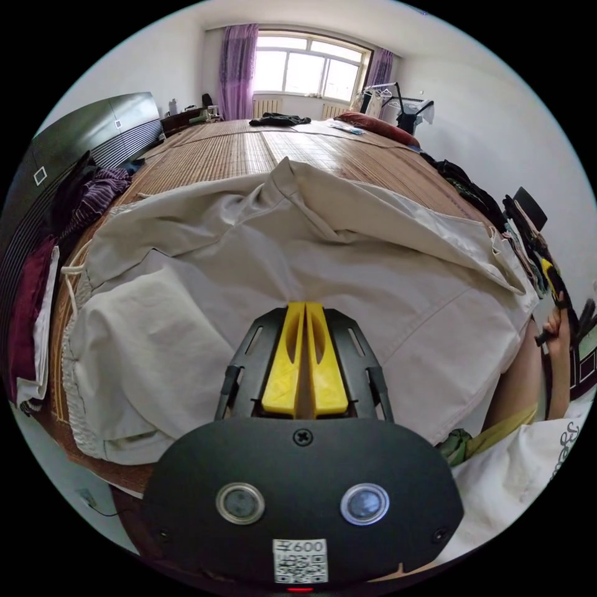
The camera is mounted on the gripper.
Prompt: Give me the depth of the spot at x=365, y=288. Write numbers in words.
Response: Two hundred nine millimetres.

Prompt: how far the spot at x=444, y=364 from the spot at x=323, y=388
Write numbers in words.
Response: Two hundred fifteen millimetres.

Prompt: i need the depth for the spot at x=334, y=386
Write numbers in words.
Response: Sixty-nine millimetres.

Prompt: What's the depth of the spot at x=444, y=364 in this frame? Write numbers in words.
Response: One hundred seventy-eight millimetres.

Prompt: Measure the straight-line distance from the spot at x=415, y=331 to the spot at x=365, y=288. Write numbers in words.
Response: Eighty-six millimetres.

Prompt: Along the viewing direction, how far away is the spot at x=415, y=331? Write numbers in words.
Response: One hundred ninety-five millimetres.

